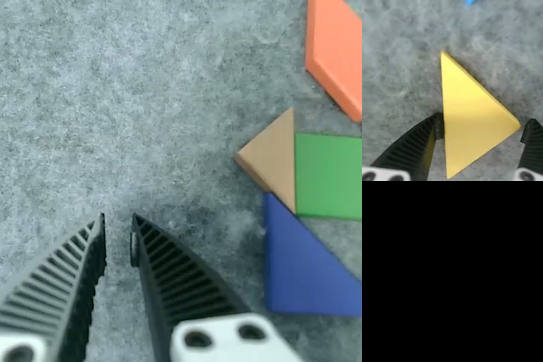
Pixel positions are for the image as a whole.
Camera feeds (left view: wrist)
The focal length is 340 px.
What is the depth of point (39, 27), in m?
0.173
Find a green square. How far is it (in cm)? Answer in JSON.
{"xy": [335, 176], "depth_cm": 14.3}
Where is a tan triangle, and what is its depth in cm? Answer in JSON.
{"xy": [274, 157], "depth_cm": 14.6}
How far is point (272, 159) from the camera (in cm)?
14.6
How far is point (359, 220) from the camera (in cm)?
14.4
